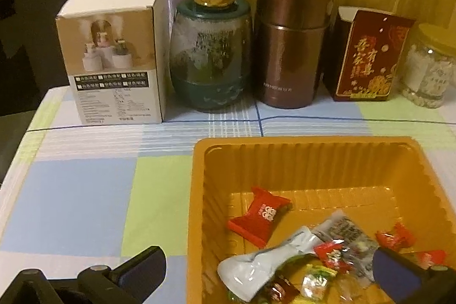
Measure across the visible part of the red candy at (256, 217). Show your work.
Real size ≈ 5.8 cm
Endpoints: (244, 238), (271, 193)
Apparent size = sqrt((271 - 244)^2 + (238 - 193)^2) = 52 px
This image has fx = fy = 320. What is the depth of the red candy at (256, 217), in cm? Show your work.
Depth = focal length * real size / apparent size = 320 * 5.8 / 52 = 35.7 cm
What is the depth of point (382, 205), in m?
0.38
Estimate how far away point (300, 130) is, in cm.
46.7
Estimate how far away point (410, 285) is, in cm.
9.9
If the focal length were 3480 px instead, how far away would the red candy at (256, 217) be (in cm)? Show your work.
Depth = focal length * real size / apparent size = 3480 * 5.8 / 52 = 388.2 cm
